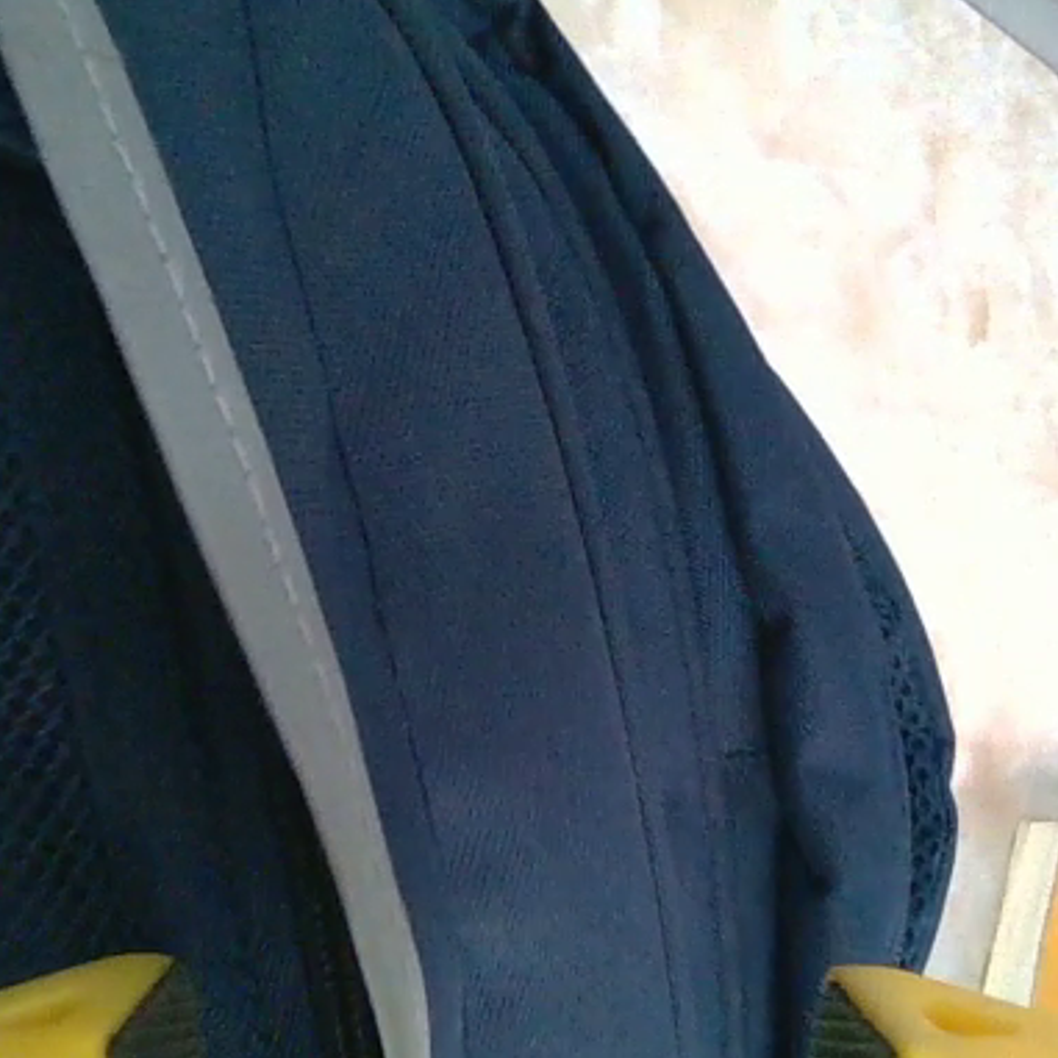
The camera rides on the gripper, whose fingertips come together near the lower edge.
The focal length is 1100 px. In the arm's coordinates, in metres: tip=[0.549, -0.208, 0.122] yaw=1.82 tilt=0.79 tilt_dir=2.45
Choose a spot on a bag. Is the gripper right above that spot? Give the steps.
Bag: pixel (448, 690)
Where the gripper would land: (383, 957)
Gap right in the image: about 0.007 m
Gap up in the image: about 0.026 m
Image right, in the arm's axes = (cos(yaw), sin(yaw)) = (cos(1.82), sin(1.82)) = (-0.247, 0.969)
Image up, in the arm's axes = (-sin(yaw), cos(yaw)) = (-0.969, -0.247)
Move = gap right * image right + gap up * image up = 0.007 * (-0.247, 0.969) + 0.026 * (-0.969, -0.247) = (-0.027, 0.000) m
New position = tip + move = (0.549, -0.208) + (-0.027, 0.000) = (0.522, -0.208) m
Distance to move = sqrt((-0.027)^2 + 0.000^2) = 0.027 m
Lined up (within 0.02 m)? 0.027 >= 0.02, so no
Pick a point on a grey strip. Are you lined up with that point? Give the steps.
Grey strip: pixel (54, 40)
Where the gripper would land: (383, 957)
Gap right in the image: about -0.031 m
Gap up in the image: about 0.080 m
Image right, in the arm's axes = (cos(yaw), sin(yaw)) = (cos(1.82), sin(1.82)) = (-0.247, 0.969)
Image up, in the arm's axes = (-sin(yaw), cos(yaw)) = (-0.969, -0.247)
Move = gap right * image right + gap up * image up = -0.031 * (-0.247, 0.969) + 0.080 * (-0.969, -0.247) = (-0.070, -0.050) m
New position = tip + move = (0.549, -0.208) + (-0.070, -0.050) = (0.479, -0.258) m
Distance to move = sqrt((-0.070)^2 + (-0.050)^2) = 0.086 m
Lined up (within 0.02 m)? 0.086 >= 0.02, so no
